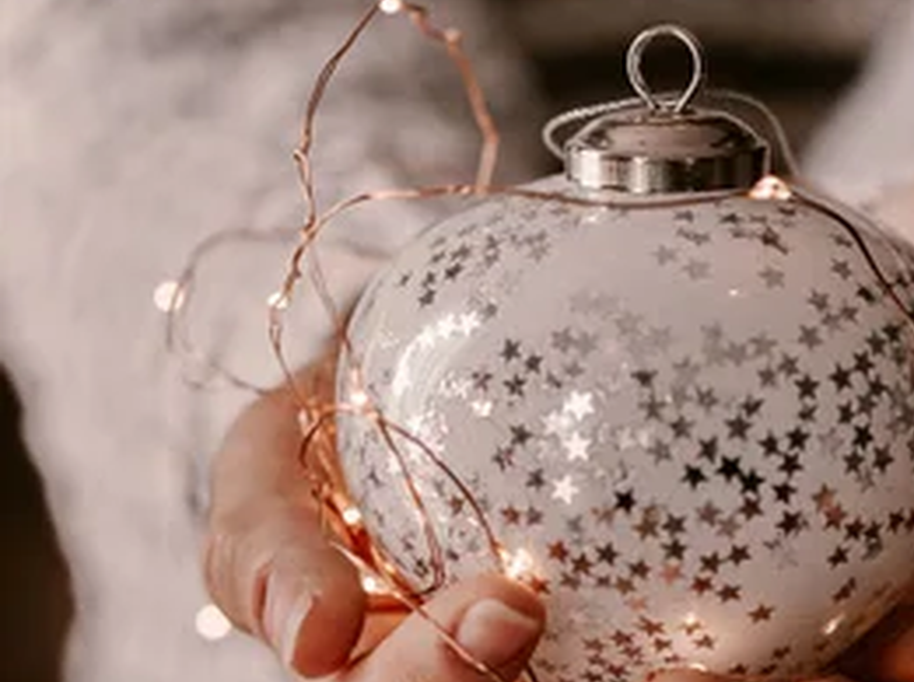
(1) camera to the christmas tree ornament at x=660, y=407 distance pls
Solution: 51.5 centimetres
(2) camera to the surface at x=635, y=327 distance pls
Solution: 51.4 centimetres
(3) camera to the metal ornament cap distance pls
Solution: 52.6 centimetres
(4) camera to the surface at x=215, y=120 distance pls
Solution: 70.1 centimetres
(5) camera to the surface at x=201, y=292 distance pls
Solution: 65.7 centimetres
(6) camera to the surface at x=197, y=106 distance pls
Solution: 70.7 centimetres
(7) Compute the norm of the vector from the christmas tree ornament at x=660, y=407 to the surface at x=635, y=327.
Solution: 1.3 centimetres
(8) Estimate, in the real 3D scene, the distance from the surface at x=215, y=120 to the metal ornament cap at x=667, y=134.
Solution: 20.1 centimetres
